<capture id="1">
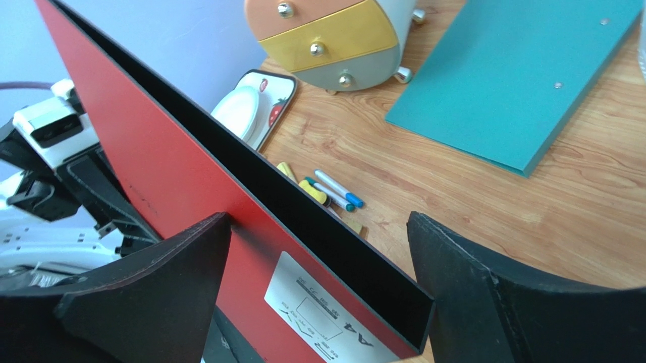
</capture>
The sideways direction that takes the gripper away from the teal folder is left.
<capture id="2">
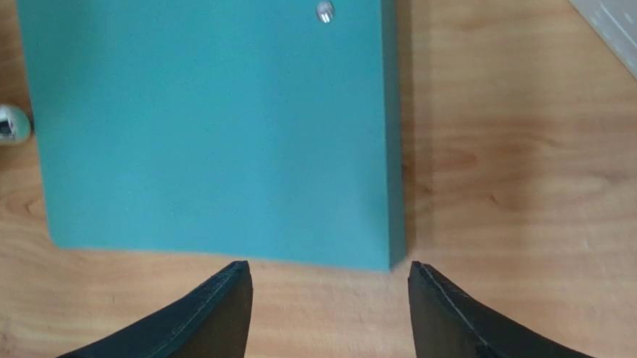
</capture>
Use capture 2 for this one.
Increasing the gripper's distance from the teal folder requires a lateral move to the right.
